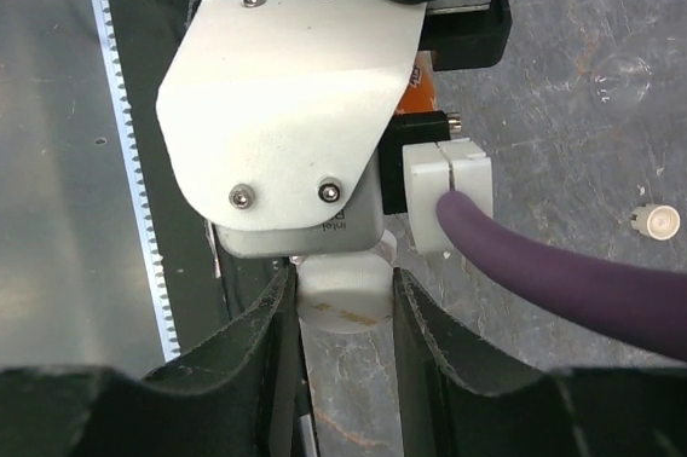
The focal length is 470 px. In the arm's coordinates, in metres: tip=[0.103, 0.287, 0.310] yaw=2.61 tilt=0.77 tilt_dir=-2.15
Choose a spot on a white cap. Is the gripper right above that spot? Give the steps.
White cap: pixel (658, 221)
Spot straight below the gripper: (347, 277)
Gap right in the image ≈ 0.305 m
Gap up in the image ≈ -0.016 m (measured parallel to the ground, though from here the point appears above the landing spot)
Image right, in the arm's axes = (cos(yaw), sin(yaw)) = (cos(2.61), sin(2.61)) = (-0.862, 0.507)
Image up, in the arm's axes = (-sin(yaw), cos(yaw)) = (-0.507, -0.862)
Move = gap right · image right + gap up · image up = 0.305 · (-0.862, 0.507) + (-0.016) · (-0.507, -0.862) = (-0.255, 0.168) m
Goal = tip + move = (0.103, 0.287) + (-0.255, 0.168) = (-0.152, 0.455) m
Length of the move = √((-0.255)² + 0.168²) = 0.305 m
Lined up (within 0.02 m)? 0.305 ≥ 0.02, so no
